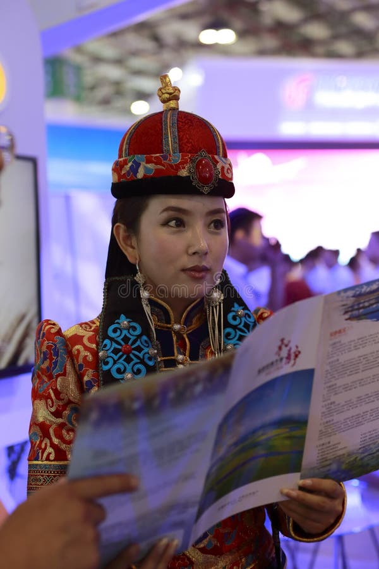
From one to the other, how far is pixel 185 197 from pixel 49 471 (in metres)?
0.52

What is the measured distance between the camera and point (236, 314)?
124 cm

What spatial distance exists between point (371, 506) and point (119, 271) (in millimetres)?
1774

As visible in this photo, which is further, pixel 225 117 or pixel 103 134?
pixel 103 134

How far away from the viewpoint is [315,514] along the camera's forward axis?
40.5 inches

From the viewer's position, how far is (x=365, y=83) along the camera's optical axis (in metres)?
3.54

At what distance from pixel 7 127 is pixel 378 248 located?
2080mm

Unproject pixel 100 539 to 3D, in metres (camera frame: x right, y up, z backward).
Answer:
(-0.10, -0.28, -0.70)

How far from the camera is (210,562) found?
1.09 metres

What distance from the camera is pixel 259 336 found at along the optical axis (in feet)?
2.69

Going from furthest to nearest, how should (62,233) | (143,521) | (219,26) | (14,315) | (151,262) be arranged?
(219,26) > (62,233) > (14,315) > (151,262) > (143,521)

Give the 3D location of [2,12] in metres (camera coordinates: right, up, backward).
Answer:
(-0.78, 1.13, -2.67)

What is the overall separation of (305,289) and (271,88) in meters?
1.11

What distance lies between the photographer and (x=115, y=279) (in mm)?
1221

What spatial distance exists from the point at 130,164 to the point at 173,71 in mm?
3182

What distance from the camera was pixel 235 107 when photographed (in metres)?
3.43

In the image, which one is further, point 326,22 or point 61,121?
point 326,22

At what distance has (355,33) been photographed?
7.75 meters

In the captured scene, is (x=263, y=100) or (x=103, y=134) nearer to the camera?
(x=263, y=100)

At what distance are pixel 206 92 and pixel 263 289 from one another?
1089 millimetres

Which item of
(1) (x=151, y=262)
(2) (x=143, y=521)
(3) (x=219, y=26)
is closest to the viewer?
(2) (x=143, y=521)

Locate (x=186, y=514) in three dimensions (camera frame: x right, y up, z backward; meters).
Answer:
(0.00, -0.28, -0.79)

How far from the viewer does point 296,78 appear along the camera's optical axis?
347 cm
